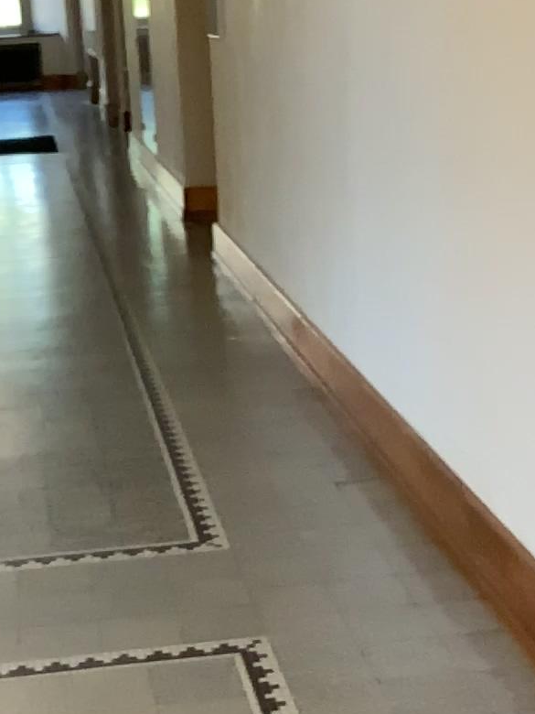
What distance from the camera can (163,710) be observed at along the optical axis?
10.5ft

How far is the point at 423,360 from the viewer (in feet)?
14.2

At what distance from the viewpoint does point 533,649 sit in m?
3.35

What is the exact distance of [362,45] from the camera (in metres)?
4.71

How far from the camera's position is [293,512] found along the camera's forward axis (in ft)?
14.4
